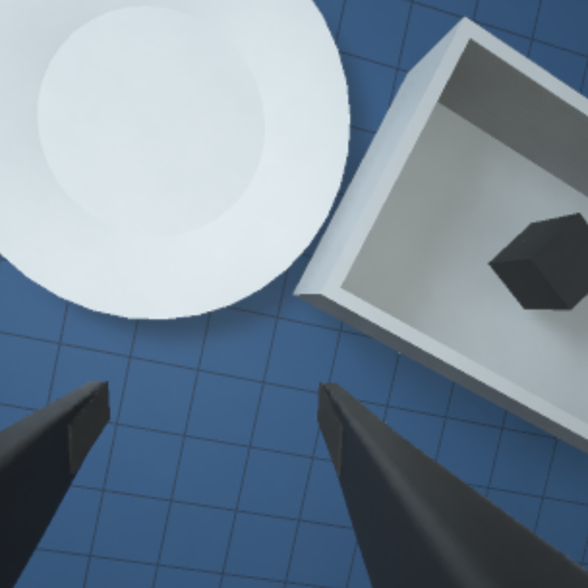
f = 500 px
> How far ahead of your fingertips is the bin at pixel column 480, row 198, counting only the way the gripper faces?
16.5 centimetres
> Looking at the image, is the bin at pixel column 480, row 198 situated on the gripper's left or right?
Right
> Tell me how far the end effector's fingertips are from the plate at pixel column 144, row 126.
18.9 centimetres
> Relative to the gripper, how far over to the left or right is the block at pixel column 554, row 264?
18.9 centimetres right
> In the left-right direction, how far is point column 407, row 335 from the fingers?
9.5 centimetres right
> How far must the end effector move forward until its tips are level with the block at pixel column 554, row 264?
12.2 centimetres
